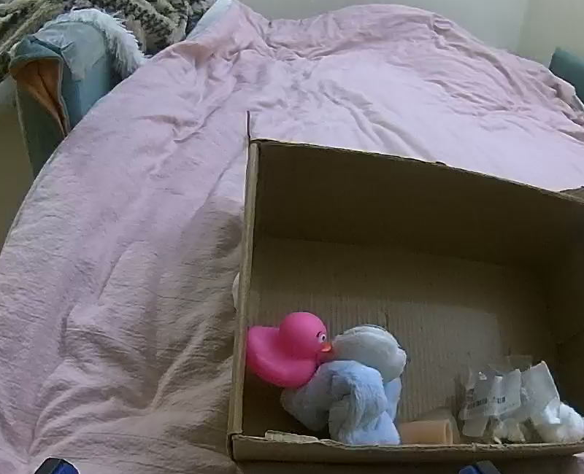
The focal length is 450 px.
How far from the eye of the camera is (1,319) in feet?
1.010

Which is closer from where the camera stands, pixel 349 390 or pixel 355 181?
pixel 349 390

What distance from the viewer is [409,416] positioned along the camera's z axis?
291mm

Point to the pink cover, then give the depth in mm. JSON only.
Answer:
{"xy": [143, 287], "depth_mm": 363}

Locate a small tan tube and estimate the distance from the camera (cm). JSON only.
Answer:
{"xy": [428, 432], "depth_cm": 25.3}

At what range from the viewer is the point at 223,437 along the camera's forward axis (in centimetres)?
26.4

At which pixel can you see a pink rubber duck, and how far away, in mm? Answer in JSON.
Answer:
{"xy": [289, 348], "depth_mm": 253}

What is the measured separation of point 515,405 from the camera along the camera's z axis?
0.879ft

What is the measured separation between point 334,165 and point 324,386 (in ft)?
0.470

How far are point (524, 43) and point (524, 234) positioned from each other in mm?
1827

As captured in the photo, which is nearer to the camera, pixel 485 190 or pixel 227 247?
pixel 485 190

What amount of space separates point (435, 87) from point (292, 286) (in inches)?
40.78

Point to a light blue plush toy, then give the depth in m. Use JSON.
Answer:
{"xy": [358, 396], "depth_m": 0.222}

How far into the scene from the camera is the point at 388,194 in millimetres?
319

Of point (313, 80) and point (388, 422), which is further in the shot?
point (313, 80)

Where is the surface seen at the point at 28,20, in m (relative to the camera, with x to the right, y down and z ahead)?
(-0.384, -0.355, 0.547)

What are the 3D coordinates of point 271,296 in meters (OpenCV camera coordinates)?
(-0.016, 0.045, 0.337)

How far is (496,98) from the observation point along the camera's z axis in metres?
1.180

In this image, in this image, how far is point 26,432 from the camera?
266 millimetres

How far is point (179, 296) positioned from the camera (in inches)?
14.38

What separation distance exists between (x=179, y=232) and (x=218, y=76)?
61.1 cm
